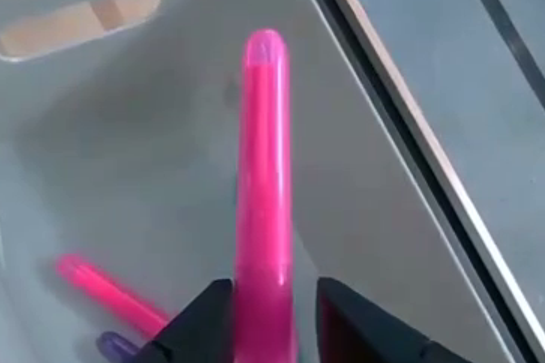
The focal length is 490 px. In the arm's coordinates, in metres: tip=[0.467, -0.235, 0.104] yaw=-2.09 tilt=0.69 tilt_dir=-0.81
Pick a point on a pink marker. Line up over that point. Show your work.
Pink marker: at (263, 230)
Where the gripper would land: (280, 296)
Offset right in the image ≈ -0.005 m
Offset up in the image ≈ 0.013 m
Image right, in the arm's axes = (cos(yaw), sin(yaw)) = (cos(-2.09), sin(-2.09)) = (-0.496, -0.868)
Image up, in the arm's axes = (-sin(yaw), cos(yaw)) = (0.868, -0.496)
Move = offset right × image right + offset up × image up = -0.005 × (-0.496, -0.868) + 0.013 × (0.868, -0.496) = (0.014, -0.002) m
Goal = tip + move = (0.467, -0.235) + (0.014, -0.002) = (0.481, -0.237) m
Distance to move = √(0.014² + (-0.002)²) = 0.014 m
Lined up before the move (within 0.02 m)? 0.014 < 0.02, so yes
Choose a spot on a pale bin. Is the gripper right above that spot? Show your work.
Pale bin: at (44, 140)
Where the gripper would land: (280, 296)
Offset right in the image ≈ -0.070 m
Offset up in the image ≈ 0.073 m
Image right, in the arm's axes = (cos(yaw), sin(yaw)) = (cos(-2.09), sin(-2.09)) = (-0.496, -0.868)
Image up, in the arm's axes = (-sin(yaw), cos(yaw)) = (0.868, -0.496)
Move = offset right × image right + offset up × image up = -0.070 × (-0.496, -0.868) + 0.073 × (0.868, -0.496) = (0.098, 0.025) m
Goal = tip + move = (0.467, -0.235) + (0.098, 0.025) = (0.565, -0.210) m
Distance to move = √(0.098² + 0.025²) = 0.101 m
Lined up (within 0.02 m)? 0.101 ≥ 0.02, so no
